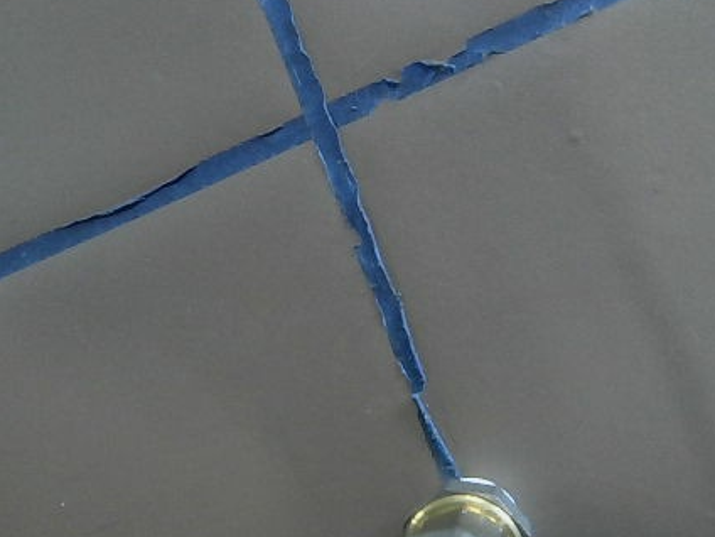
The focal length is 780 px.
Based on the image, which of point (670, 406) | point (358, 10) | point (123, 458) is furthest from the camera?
point (123, 458)

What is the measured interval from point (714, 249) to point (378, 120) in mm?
121

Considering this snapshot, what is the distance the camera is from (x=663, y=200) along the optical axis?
25.9 centimetres

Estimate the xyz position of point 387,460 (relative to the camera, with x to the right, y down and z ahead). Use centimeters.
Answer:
(1.1, 7.0, 28.3)

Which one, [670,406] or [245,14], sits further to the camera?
[245,14]

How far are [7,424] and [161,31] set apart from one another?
0.172 m

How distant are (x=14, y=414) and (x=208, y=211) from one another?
0.393 ft

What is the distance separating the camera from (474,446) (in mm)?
276

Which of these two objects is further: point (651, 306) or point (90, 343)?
point (90, 343)

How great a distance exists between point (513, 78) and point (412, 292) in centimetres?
8.2

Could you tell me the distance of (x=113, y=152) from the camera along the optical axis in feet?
1.007

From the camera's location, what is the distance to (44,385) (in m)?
0.317

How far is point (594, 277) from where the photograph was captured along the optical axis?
26.5 centimetres

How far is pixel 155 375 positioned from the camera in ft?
1.000

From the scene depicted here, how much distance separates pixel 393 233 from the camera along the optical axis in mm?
281

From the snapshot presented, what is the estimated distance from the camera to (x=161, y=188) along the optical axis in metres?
0.302

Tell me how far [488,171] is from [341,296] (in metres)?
0.069

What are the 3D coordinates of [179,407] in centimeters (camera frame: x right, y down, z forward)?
(-6.9, 5.4, 30.3)

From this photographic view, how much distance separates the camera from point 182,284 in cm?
30.1

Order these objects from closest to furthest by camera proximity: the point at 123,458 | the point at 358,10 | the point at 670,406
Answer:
the point at 670,406 → the point at 358,10 → the point at 123,458

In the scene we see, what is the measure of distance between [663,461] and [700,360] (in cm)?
3.6

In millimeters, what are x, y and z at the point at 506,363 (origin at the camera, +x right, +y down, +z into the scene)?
(52, 33, 272)

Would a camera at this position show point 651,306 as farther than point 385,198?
No
